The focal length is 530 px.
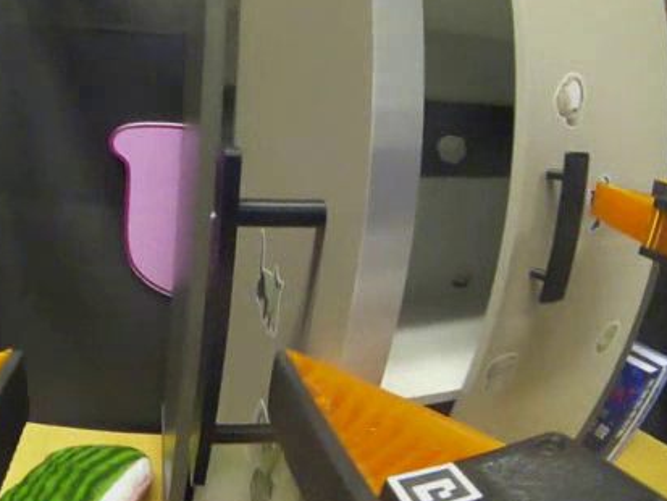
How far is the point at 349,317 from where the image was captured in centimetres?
12.8

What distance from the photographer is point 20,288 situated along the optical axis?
62.6 centimetres

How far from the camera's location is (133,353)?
2.329 ft

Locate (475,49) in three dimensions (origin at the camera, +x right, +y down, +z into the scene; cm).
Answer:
(21.8, -29.6, 66.4)

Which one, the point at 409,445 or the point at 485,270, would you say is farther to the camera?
the point at 485,270

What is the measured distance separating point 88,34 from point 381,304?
0.61 m

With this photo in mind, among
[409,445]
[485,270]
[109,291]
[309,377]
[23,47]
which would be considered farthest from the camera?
[485,270]

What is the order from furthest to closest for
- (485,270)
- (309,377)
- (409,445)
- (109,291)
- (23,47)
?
(485,270) > (109,291) > (23,47) > (309,377) > (409,445)

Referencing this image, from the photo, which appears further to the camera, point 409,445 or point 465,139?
point 465,139

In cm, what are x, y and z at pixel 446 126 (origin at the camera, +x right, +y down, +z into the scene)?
(16.1, -17.9, 68.3)

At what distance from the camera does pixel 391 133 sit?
115mm

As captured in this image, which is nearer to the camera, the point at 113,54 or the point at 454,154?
the point at 113,54

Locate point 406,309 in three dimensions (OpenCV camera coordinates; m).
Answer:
(0.105, 0.095, 0.723)

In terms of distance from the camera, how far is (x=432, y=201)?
0.71 m

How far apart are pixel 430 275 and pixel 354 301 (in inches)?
24.78

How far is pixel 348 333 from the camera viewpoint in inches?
5.07

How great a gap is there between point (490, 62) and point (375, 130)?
65.7cm

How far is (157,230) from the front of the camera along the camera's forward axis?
661mm

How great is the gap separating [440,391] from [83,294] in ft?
1.60

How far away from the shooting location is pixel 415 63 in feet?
0.37

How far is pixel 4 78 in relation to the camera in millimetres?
526

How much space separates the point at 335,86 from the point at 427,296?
640 mm

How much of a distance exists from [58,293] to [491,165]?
0.64 meters
